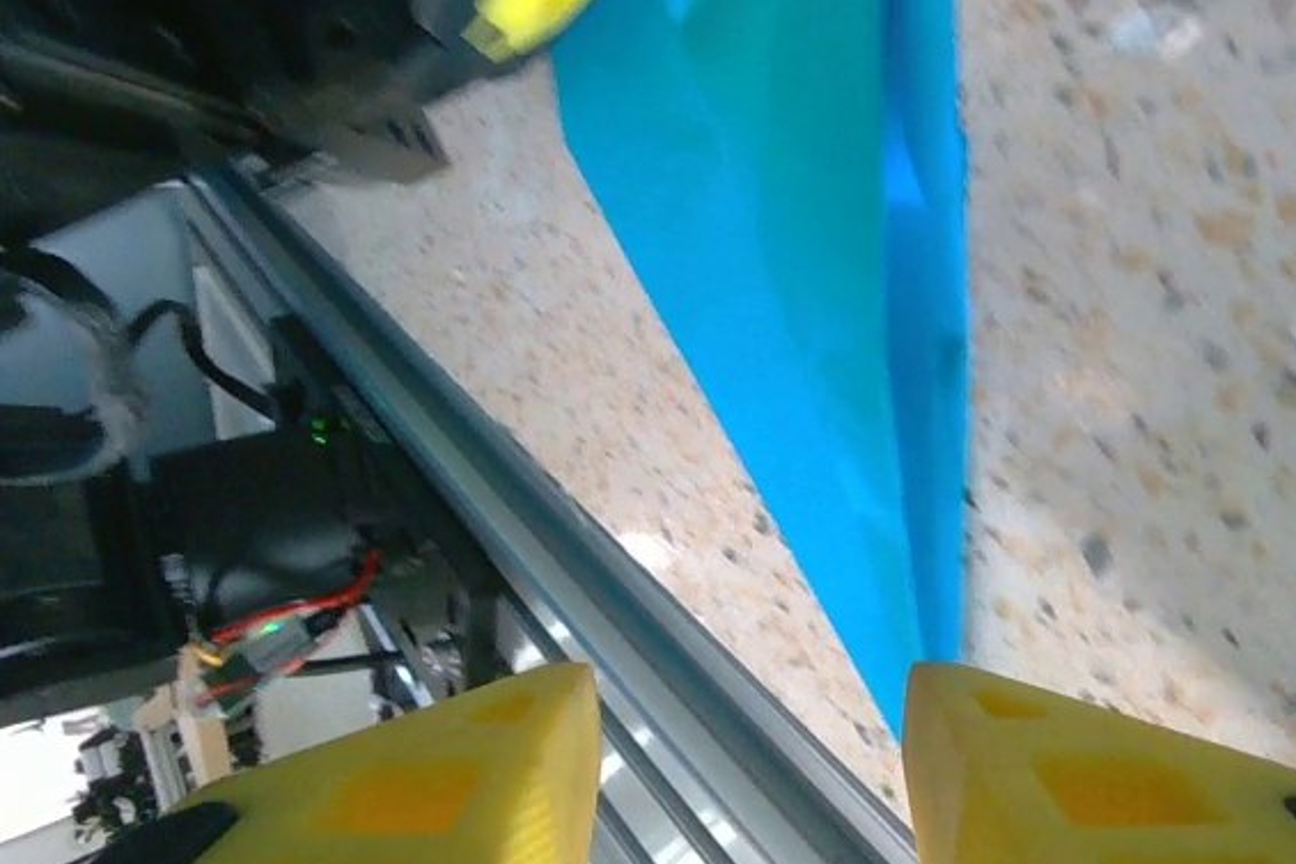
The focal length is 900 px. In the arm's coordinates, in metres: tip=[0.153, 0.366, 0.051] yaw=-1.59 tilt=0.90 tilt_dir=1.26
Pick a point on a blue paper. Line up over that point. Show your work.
Blue paper: pixel (758, 81)
Spot straight below the gripper: (999, 584)
Gap right in the image ~ -0.045 m
Gap up in the image ~ 0.068 m
Image right, in the arm's axes = (cos(yaw), sin(yaw)) = (cos(-1.59), sin(-1.59)) = (-0.019, -1.000)
Image up, in the arm's axes = (-sin(yaw), cos(yaw)) = (1.000, -0.019)
Move = gap right * image right + gap up * image up = -0.045 * (-0.019, -1.000) + 0.068 * (1.000, -0.019) = (0.069, 0.044) m
Goal = tip + move = (0.153, 0.366) + (0.069, 0.044) = (0.222, 0.410) m
Distance to move = sqrt(0.069**2 + 0.044**2) = 0.082 m
Already lined up (within 0.02 m)? 0.082 >= 0.02, so no
